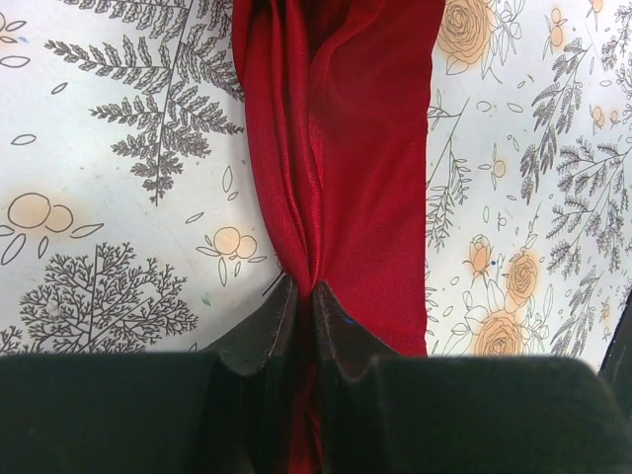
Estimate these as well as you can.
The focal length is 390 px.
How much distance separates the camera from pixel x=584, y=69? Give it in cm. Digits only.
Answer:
23
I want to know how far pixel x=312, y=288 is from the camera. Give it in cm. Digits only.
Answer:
14
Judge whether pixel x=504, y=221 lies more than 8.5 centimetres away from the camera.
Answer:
yes
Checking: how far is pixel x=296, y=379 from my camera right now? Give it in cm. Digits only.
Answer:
13
